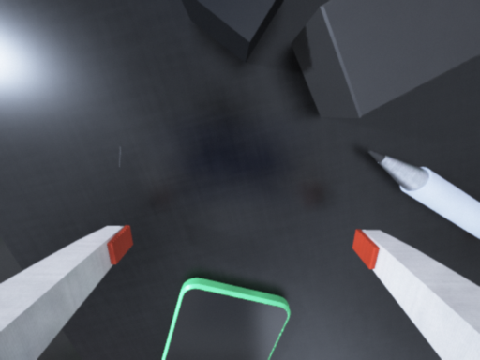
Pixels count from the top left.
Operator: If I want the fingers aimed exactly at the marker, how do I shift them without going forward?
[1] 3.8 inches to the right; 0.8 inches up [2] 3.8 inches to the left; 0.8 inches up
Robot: [1]
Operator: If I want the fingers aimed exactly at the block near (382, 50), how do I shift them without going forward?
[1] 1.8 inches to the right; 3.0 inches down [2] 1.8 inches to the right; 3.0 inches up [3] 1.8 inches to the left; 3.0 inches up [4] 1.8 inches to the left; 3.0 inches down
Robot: [2]
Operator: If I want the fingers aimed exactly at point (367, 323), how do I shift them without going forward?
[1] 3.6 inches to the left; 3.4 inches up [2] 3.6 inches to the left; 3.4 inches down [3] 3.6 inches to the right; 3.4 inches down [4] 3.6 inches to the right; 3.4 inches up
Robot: [3]
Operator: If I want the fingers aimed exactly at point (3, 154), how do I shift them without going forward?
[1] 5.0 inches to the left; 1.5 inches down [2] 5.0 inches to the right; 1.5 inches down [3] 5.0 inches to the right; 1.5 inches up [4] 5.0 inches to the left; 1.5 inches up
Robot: [4]
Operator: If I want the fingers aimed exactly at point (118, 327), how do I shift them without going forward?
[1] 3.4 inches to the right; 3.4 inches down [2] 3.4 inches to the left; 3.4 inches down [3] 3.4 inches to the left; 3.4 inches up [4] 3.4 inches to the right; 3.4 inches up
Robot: [2]
